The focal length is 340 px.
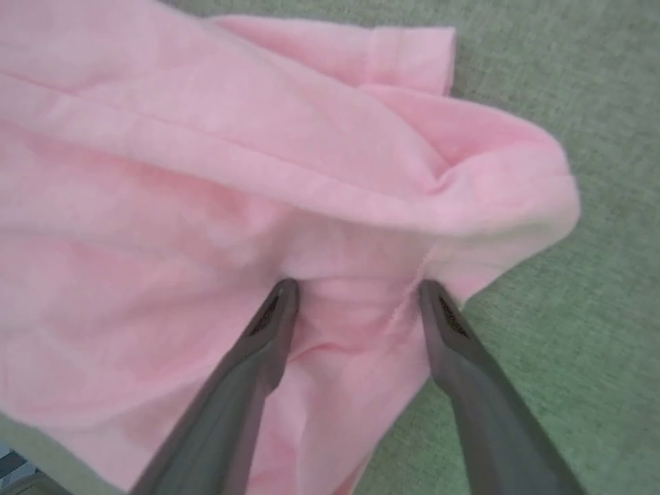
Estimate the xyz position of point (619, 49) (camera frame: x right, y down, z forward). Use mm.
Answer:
(83, -57, 87)

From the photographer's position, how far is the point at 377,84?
0.337 feet

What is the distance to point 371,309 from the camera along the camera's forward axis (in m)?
0.102

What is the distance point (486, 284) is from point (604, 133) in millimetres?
54

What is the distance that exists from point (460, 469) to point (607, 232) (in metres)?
0.085

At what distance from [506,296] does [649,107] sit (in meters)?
0.067

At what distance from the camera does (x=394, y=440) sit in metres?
0.108

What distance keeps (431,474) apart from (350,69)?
0.433ft

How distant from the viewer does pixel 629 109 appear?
8.7 centimetres

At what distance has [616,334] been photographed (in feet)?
0.293

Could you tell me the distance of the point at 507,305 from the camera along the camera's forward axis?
3.79 inches

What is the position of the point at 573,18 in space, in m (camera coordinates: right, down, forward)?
(0.070, -0.066, 0.090)

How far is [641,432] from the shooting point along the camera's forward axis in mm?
89

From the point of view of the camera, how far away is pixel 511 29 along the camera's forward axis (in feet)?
0.307

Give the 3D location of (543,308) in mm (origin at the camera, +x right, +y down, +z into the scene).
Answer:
(62, 18, 94)

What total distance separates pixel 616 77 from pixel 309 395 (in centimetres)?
13.0

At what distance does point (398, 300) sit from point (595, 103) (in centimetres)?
8.0

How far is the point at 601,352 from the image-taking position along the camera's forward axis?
91 mm
